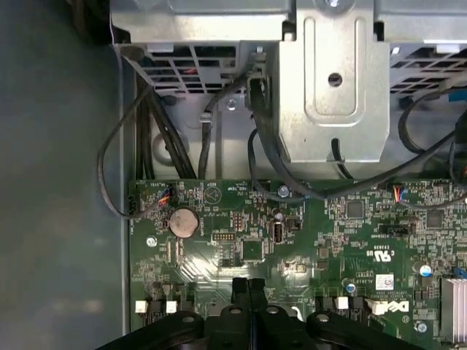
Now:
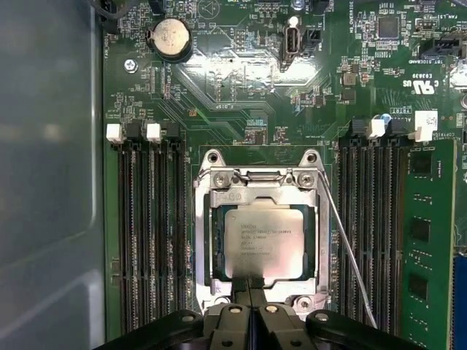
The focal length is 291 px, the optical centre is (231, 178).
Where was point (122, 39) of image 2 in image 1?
[144, 219]
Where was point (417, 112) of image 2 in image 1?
[377, 275]
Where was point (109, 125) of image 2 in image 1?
[137, 301]
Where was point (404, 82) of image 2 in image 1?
[367, 252]
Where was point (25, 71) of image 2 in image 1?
[85, 309]
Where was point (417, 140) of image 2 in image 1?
[373, 312]
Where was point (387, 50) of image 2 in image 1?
[354, 227]
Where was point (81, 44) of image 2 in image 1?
[115, 240]
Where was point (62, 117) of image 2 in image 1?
[105, 312]
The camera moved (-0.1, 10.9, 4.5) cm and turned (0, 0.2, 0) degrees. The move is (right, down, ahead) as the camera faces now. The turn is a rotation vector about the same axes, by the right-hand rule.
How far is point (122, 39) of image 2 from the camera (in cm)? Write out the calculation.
In image 1: (144, 219)
Lens distortion: small
Corrected for the turn = (144, 219) rotated by (0, -0.2, 0) degrees = (143, 219)
Parallax in y = 219 - 39 = 180 px
Pixels from centre = 219 - 178 = 41 px
Depth = (focal length * move down - pixels from centre * move ahead) / parallax = (291 * 10.9 - 41 * 4.5) / 180 = (3171.9 - 184.5) / 180 = 2987.4 / 180 = 16.6 cm
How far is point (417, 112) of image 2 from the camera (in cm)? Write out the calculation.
In image 1: (377, 275)
Lens distortion: small
Corrected for the turn = (377, 275) rotated by (0, -0.2, 0) degrees = (376, 275)
Parallax in y = 275 - 112 = 163 px
Pixels from centre = 275 - 178 = 97 px
Depth = (focal length * move down - pixels from centre * move ahead) / parallax = (291 * 10.9 - 97 * 4.5) / 163 = (3171.9 - 436.5) / 163 = 2735.4 / 163 = 16.8 cm
